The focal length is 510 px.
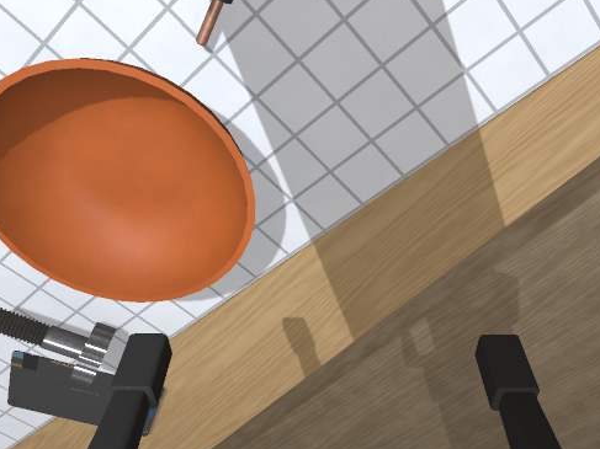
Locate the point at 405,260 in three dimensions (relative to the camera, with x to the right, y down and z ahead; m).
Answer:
(0.051, 0.017, 0.242)

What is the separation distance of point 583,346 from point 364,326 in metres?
1.288

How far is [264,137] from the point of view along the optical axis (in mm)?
204

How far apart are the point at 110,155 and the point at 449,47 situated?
13.9 cm

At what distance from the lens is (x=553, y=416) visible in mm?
1498

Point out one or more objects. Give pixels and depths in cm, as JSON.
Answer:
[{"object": "bowl", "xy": [109, 180], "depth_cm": 21.5}, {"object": "card", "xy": [60, 391], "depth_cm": 30.8}, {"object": "bolt", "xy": [57, 340], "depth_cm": 25.5}]

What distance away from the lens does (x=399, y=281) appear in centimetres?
25.0

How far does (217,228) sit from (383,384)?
1.333 m

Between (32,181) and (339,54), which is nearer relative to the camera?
(339,54)

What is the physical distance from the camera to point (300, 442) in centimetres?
162.5

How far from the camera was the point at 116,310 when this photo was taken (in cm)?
26.7

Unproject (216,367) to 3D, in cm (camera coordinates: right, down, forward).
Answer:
(-4.8, 8.1, 29.5)

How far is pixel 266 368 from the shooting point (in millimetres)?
294

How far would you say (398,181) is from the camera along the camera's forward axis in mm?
214

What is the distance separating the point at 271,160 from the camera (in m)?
0.210

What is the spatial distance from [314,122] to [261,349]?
142mm
